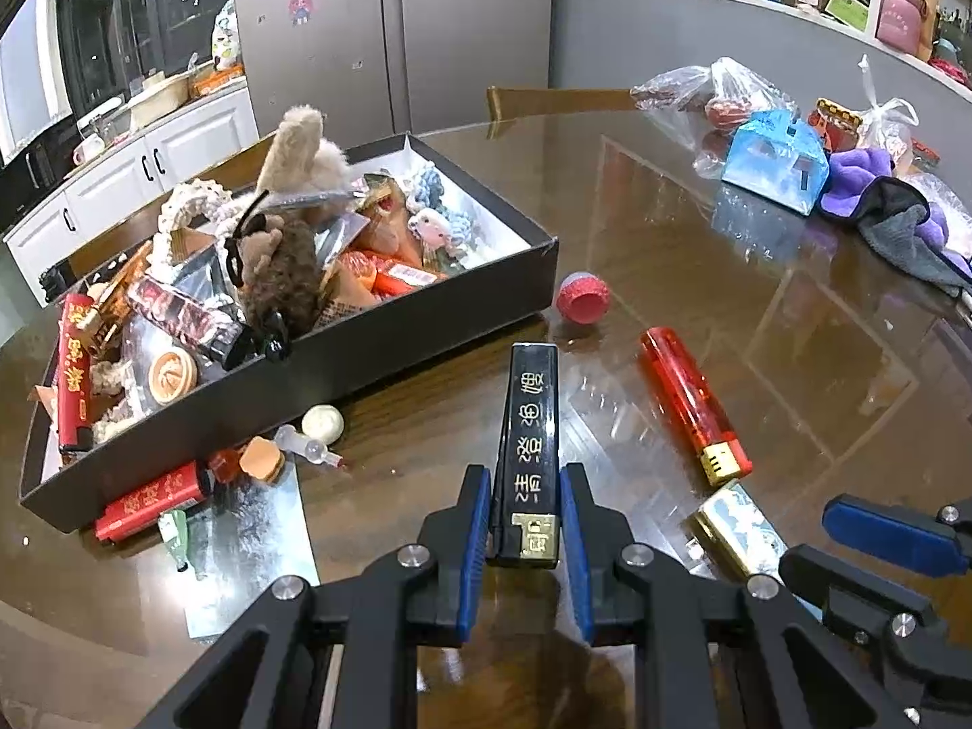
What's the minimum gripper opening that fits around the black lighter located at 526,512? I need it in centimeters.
about 1.8 cm
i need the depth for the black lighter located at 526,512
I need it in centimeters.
about 11.4 cm
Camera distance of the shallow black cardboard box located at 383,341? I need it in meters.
about 0.162 m
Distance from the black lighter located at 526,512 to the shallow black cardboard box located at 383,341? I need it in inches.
about 3.6 in
